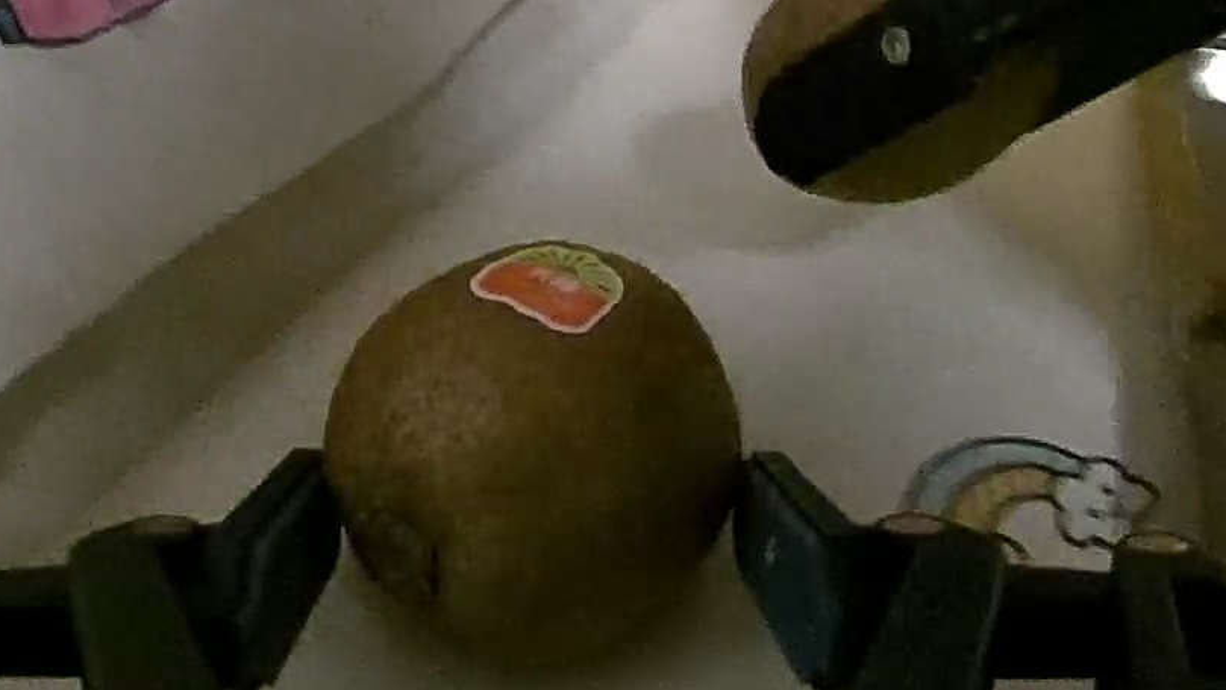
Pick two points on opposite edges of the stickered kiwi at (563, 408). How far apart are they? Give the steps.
Real size ≈ 5.4 cm
Edges: (404, 612), (664, 280)
Apparent size = √((664 − 404)² + (612 − 280)²) = 422 px
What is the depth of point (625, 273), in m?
0.15
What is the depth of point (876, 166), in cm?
17.0
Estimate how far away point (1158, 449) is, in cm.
18.7
